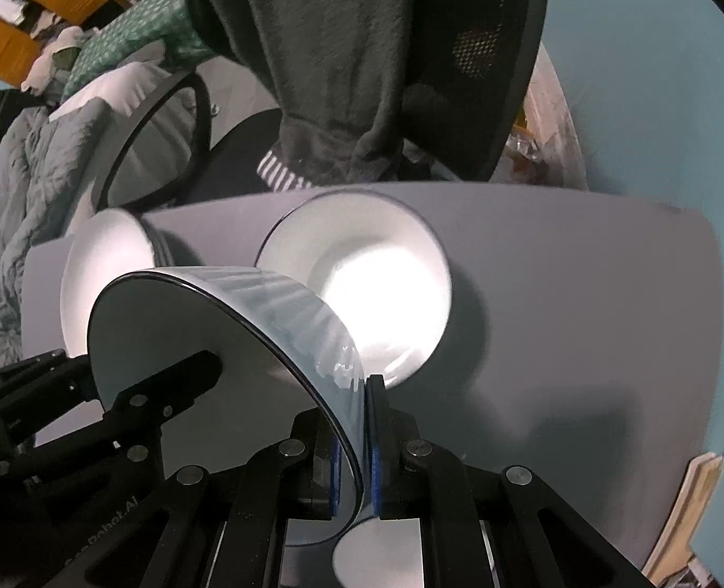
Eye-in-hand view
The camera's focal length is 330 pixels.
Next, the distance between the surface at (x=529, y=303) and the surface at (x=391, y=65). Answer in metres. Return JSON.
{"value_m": 0.241}
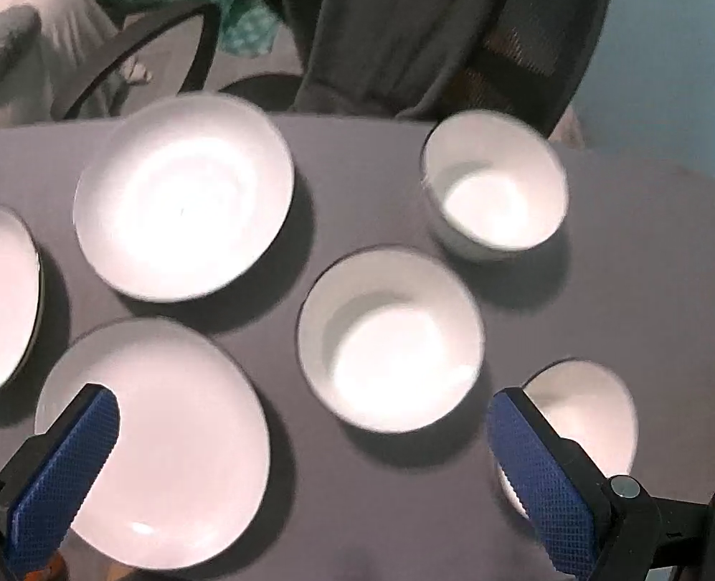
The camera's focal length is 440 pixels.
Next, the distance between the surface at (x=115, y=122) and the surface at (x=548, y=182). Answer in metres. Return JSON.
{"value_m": 0.373}
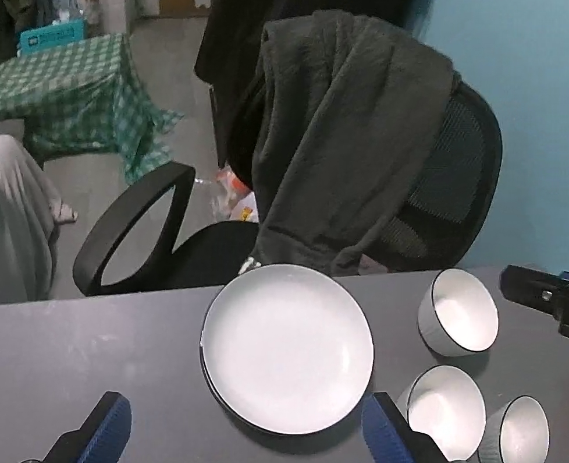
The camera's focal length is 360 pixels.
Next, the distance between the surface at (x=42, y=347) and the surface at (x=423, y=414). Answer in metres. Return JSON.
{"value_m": 0.433}
